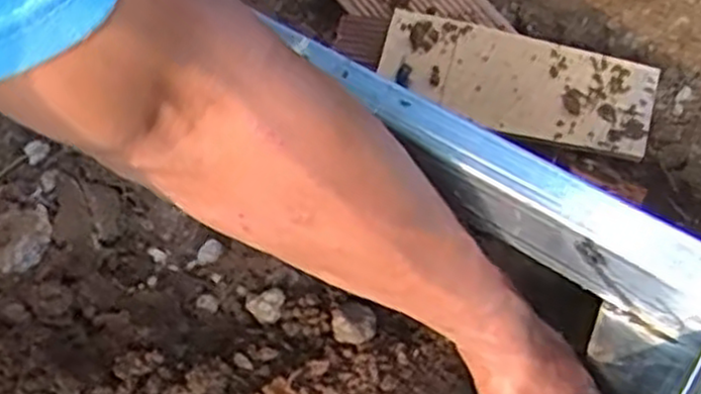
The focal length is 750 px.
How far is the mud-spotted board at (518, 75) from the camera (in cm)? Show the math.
Opposite edges: (380, 53), (652, 119)
True span ≈ 19.2 cm
Span in pixels = √((652 - 380)² + (119 - 53)²) = 280 px
Distance from the camera = focal length × true span / span in pixels = 750 × 19.2 / 280 = 51.4 cm
